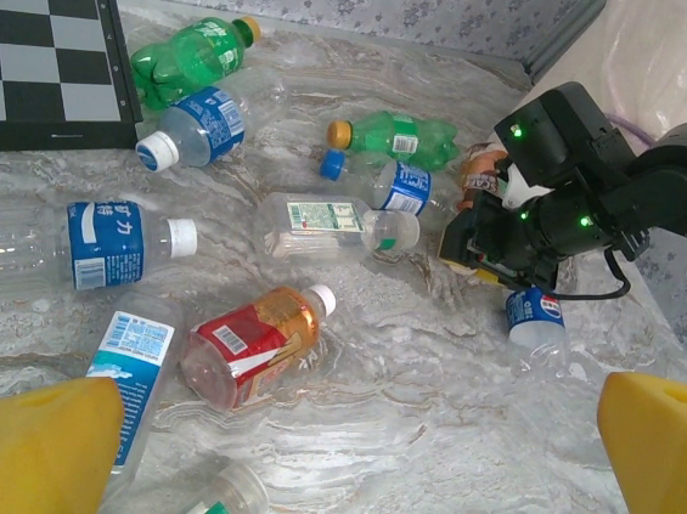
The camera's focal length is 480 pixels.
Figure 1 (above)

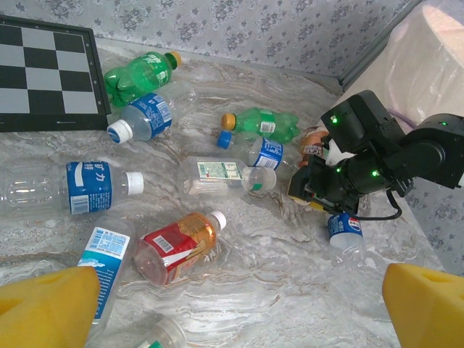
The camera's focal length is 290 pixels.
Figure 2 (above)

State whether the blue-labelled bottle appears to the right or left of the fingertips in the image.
left
